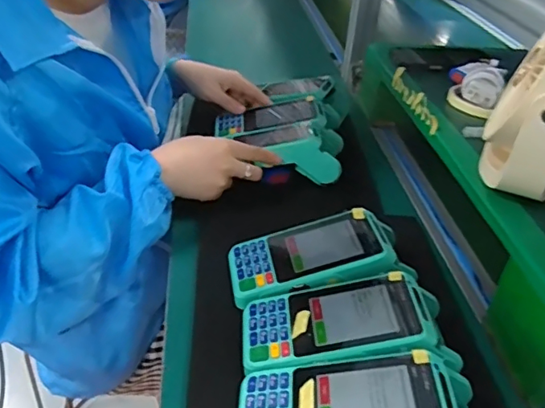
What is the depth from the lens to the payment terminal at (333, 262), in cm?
51.4
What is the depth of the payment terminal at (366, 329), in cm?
44.1
